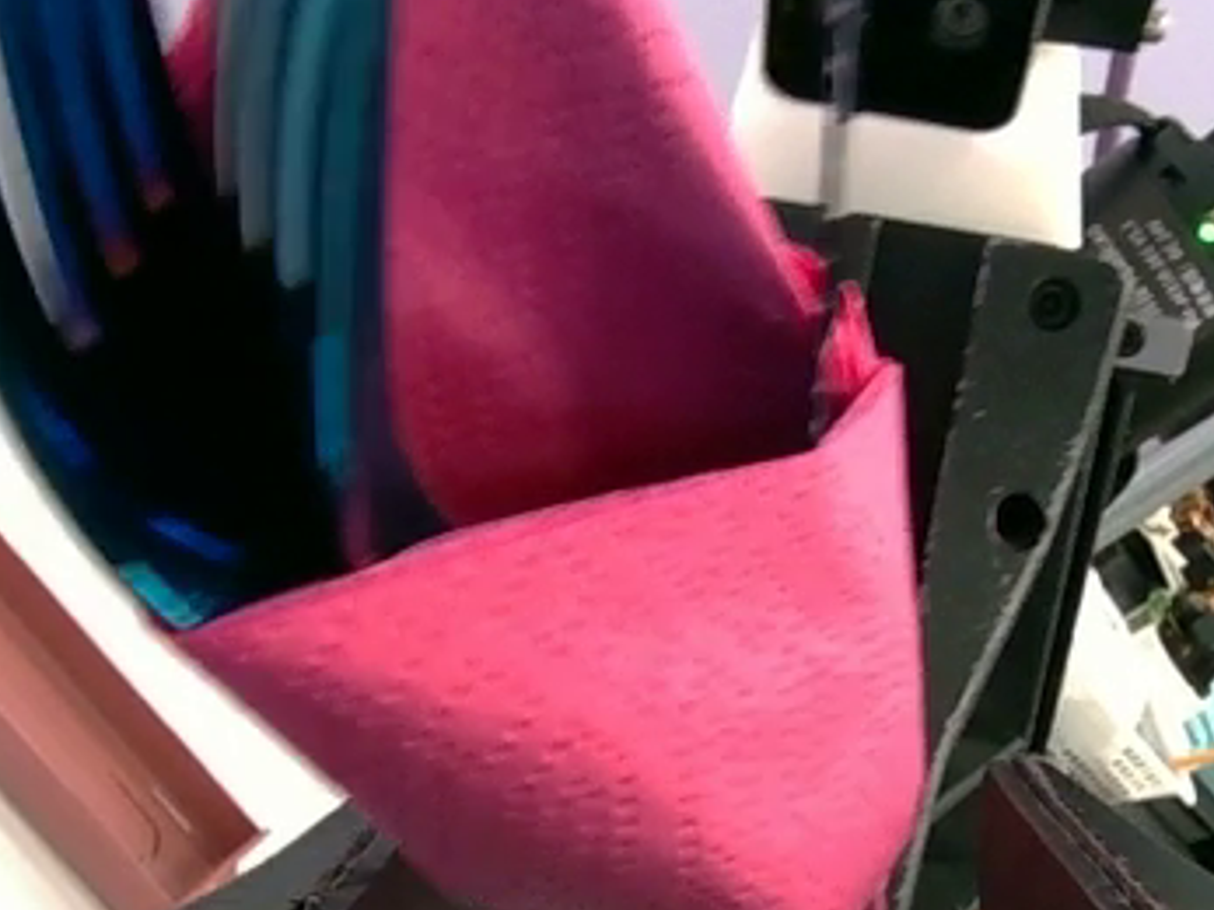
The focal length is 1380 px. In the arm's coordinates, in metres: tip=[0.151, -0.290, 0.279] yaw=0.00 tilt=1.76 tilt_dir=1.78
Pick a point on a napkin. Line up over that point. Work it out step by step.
Napkin: pixel (627, 687)
Going straight down, the gripper lands: below the picture
Gap right in the picture ≈ -0.038 m
Gap up in the picture ≈ -0.044 m, after correcting for the viewing angle (in raw pixels, the point is above the landing spot)
Picture right, in the arm's axes = (cos(yaw), sin(yaw)) = (cos(0.00), sin(0.00)) = (1.000, 0.000)
Picture up, in the arm's axes = (-sin(yaw), cos(yaw)) = (0.000, 1.000)
Move = gap right × picture right + gap up × picture up = -0.038 × (1.000, 0.000) + (-0.044) × (0.000, 1.000) = (-0.038, -0.044) m
Target = tip + move = (0.151, -0.290) + (-0.038, -0.044) = (0.113, -0.334) m
Length of the move = √((-0.038)² + (-0.044)²) = 0.058 m
Already lined up (within 0.02 m)? 0.058 ≥ 0.02, so no
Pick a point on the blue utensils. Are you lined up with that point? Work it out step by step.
Blue utensils: pixel (50, 162)
Going straight down, the gripper lands: below the picture
Gap right in the picture ≈ -0.080 m
Gap up in the picture ≈ -0.049 m, after correcting for the viewing angle (in raw pixels, the point is above the landing spot)
Picture right, in the arm's axes = (cos(yaw), sin(yaw)) = (cos(0.00), sin(0.00)) = (1.000, 0.000)
Picture up, in the arm's axes = (-sin(yaw), cos(yaw)) = (0.000, 1.000)
Move = gap right × picture right + gap up × picture up = -0.080 × (1.000, 0.000) + (-0.049) × (0.000, 1.000) = (-0.080, -0.049) m
Target = tip + move = (0.151, -0.290) + (-0.080, -0.049) = (0.071, -0.339) m
Length of the move = √((-0.080)² + (-0.049)²) = 0.094 m
Lined up (within 0.02 m)? 0.094 ≥ 0.02, so no
